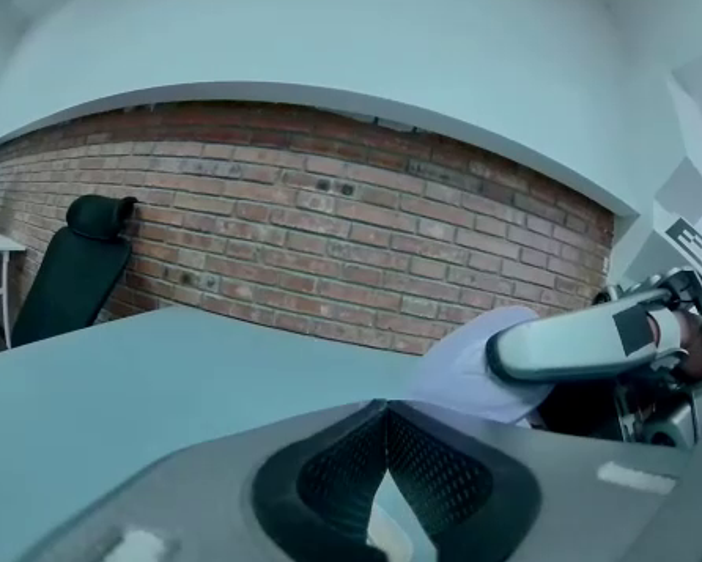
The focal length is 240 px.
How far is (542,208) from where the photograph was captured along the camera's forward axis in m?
0.635

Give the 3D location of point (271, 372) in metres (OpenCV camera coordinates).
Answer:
(-0.159, 0.178, 0.445)

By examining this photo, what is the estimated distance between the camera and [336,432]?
7.3cm

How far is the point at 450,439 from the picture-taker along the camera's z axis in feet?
0.202

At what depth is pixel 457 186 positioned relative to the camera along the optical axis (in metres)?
0.648

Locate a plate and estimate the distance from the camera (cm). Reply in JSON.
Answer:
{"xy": [469, 367], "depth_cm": 9.5}

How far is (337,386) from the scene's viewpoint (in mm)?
443

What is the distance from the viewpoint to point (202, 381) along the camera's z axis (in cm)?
35.4

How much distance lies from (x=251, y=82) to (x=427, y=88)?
0.474 meters

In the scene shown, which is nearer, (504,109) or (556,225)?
(504,109)

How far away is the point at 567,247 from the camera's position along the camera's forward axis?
2.089 feet

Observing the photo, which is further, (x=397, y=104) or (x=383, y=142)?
(x=383, y=142)

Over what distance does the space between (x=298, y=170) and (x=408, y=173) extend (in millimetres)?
323

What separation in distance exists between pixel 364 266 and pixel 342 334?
0.207 metres

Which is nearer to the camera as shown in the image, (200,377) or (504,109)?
(200,377)

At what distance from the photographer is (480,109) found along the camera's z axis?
0.499 m

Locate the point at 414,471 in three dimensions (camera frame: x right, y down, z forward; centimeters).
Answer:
(2.2, 7.3, 7.3)

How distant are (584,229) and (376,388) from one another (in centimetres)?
93.0
